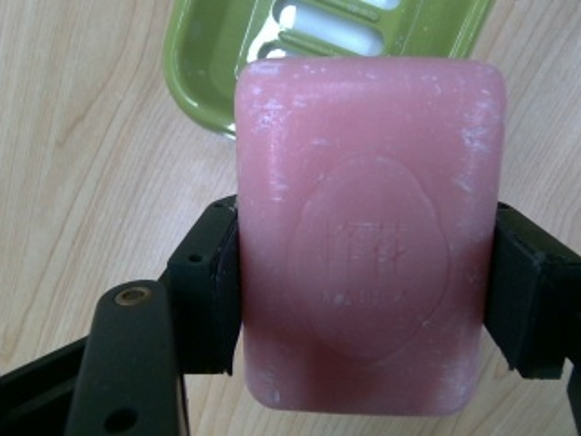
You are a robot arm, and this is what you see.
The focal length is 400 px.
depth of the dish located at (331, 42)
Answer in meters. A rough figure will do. The dish located at (331, 42) sits about 0.15 meters away.
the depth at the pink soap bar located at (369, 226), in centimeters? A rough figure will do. The pink soap bar located at (369, 226) sits about 7 centimeters away.
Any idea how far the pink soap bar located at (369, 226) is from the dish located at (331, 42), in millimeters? That's roughly 102 millimeters.
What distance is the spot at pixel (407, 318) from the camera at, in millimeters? Maybe 76 millimeters.
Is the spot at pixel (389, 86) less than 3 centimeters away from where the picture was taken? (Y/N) N.
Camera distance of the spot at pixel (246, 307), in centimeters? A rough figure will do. About 8 centimeters.
